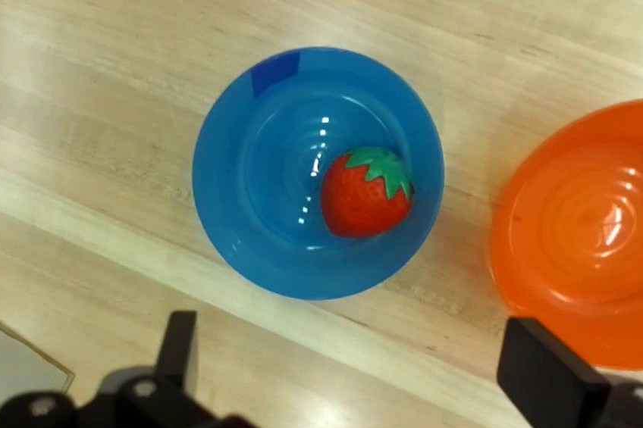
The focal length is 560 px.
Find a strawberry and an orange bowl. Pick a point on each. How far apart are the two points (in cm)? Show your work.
Strawberry: pixel (359, 203), depth: about 26.6 cm
Orange bowl: pixel (606, 220), depth: about 28.3 cm
Offset in the image plane: about 12.9 cm
Depth offset = 28.3 - 26.6 = 1.7 cm
Total distance = sqrt(offset in the image plane^2 + depth offset^2) = sqrt(12.9^2 + 1.7^2) = 13.0 cm
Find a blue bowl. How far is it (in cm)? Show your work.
Position in the image: (280, 189)
Edges: (318, 47), (318, 300)
Size in the image = 300 - 47 = 253 px
True size: about 13.1 cm
Distance from the camera = focal length * true size / size in the image = 560 * 13.1 / 253 = 29.0 cm
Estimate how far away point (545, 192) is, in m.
0.282
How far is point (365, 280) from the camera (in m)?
0.297
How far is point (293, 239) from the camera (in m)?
0.321
